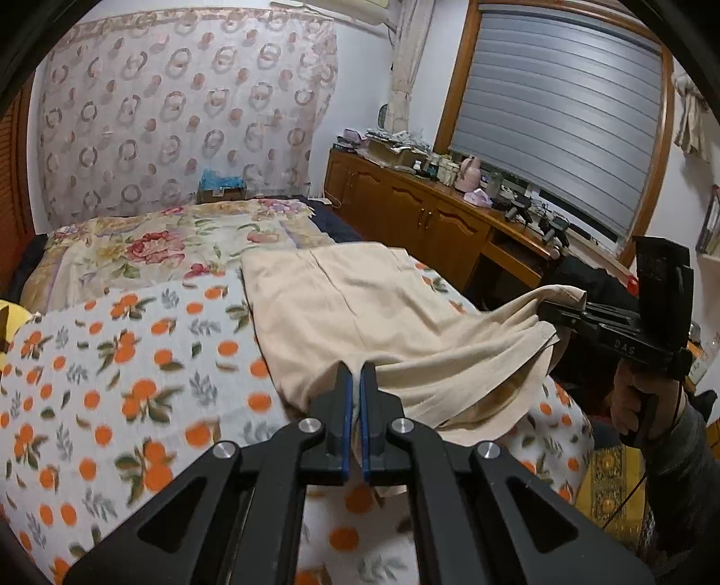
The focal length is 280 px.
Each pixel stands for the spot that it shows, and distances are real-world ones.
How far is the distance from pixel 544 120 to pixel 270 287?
6.031ft

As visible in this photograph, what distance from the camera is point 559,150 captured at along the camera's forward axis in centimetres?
113.3

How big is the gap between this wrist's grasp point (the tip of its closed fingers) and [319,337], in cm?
14.4

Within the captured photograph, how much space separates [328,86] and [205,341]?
2233 mm

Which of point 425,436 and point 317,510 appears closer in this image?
point 425,436

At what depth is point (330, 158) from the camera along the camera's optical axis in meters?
2.139

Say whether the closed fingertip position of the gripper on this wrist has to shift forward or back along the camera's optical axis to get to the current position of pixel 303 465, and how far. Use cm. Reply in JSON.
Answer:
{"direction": "back", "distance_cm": 6.5}

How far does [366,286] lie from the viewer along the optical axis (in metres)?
0.348

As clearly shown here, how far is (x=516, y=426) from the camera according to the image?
9.69 inches

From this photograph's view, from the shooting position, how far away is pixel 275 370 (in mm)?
244

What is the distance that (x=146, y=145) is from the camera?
1234 mm

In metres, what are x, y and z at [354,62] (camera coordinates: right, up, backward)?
(-0.021, 1.941, -1.652)

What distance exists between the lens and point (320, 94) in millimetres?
1706

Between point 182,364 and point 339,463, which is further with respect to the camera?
point 182,364

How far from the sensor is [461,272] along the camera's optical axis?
138.6cm

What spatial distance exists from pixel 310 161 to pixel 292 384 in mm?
2248

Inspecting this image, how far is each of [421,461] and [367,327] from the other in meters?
0.234

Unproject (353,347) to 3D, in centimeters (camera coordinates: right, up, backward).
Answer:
(-0.3, -4.8, -27.3)

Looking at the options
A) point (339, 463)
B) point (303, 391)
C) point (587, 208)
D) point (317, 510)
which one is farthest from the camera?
point (587, 208)

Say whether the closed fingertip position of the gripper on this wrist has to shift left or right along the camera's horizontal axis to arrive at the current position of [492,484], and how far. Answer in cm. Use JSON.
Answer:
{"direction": "right", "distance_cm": 3.3}

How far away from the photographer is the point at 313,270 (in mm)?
360

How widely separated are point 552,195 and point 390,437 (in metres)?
1.798

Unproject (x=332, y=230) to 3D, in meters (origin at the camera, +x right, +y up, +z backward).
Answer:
(-0.112, 0.314, -1.235)

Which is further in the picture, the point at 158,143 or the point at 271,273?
the point at 158,143

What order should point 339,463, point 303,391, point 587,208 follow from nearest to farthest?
point 339,463
point 303,391
point 587,208

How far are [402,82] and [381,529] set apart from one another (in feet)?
7.930

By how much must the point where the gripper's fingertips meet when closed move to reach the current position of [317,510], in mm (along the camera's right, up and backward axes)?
(-28, -119, -26)
